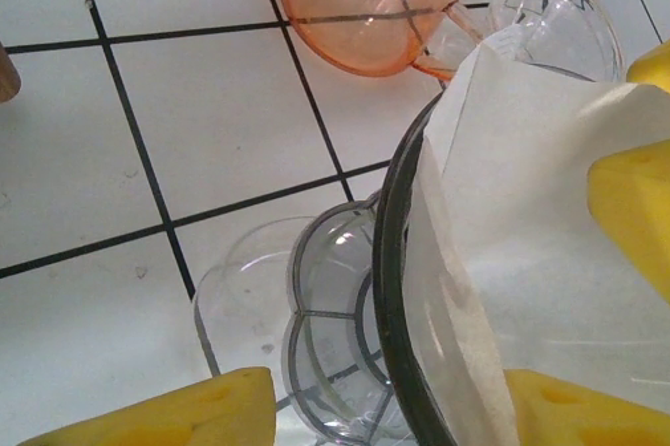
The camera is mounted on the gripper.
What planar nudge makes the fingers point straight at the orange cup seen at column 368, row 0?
0.9 cm to the left, then 3.7 cm up
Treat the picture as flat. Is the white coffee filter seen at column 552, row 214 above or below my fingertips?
above
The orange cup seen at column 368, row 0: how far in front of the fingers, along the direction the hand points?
30.6 cm
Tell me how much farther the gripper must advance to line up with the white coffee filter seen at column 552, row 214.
5.4 cm
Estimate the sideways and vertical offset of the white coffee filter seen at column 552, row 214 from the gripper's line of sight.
4.5 cm to the right, then 0.8 cm up
